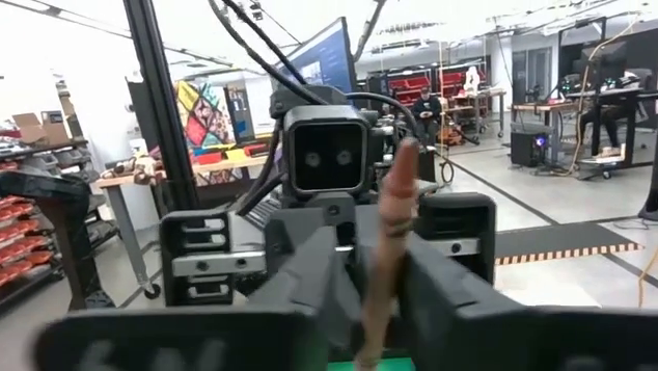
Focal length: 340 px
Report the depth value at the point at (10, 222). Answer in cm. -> 290.4cm
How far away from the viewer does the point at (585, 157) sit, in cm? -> 394.4cm
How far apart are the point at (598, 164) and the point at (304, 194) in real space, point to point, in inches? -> 182.4in
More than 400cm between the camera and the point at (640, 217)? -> no
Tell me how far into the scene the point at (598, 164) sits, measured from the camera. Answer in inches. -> 145.5in
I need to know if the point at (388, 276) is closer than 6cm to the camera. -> no
